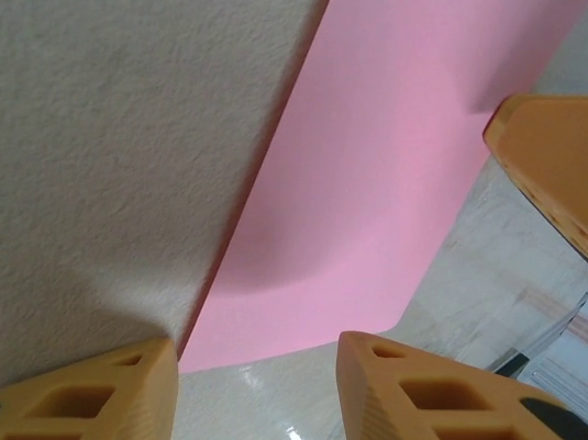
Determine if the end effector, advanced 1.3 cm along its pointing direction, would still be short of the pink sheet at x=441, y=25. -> Yes
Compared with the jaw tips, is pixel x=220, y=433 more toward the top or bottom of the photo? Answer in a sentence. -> Pixel x=220, y=433 is closer to the bottom edge than the jaw tips.
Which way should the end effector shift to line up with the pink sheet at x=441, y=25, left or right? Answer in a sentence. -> Relative to the gripper, the pink sheet at x=441, y=25 is on the right.
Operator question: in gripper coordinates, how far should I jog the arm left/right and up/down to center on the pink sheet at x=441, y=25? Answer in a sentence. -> It's 4.1 cm to the right and 6.5 cm up in the gripper's frame.
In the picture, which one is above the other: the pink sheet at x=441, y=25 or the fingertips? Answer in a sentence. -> The pink sheet at x=441, y=25 appears above the fingertips in the picture.
